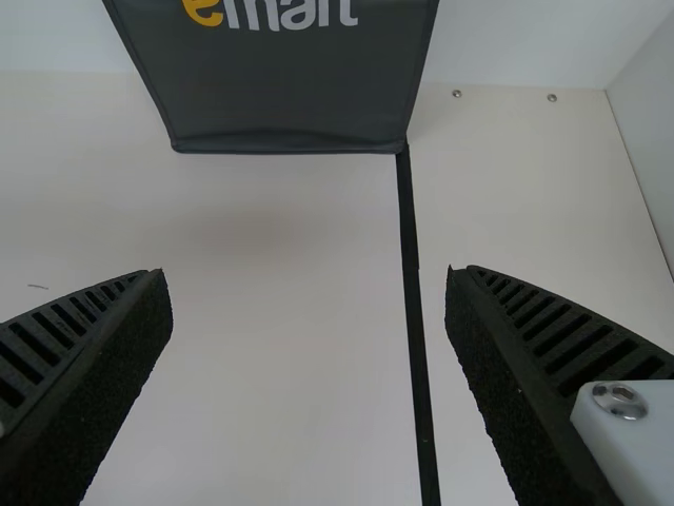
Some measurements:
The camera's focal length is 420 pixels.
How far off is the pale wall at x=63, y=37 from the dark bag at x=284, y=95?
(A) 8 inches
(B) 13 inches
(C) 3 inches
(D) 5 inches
B
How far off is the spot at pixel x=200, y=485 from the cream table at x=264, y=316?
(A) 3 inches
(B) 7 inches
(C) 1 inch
B
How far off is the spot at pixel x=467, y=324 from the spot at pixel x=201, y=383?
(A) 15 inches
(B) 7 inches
A
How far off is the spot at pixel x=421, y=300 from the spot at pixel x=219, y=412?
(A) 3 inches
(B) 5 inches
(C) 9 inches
C
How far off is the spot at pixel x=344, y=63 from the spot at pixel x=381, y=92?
2 inches
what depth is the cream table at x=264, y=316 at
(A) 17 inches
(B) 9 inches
A
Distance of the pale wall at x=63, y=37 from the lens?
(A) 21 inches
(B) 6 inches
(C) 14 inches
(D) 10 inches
A
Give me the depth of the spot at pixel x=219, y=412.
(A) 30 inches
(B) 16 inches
B
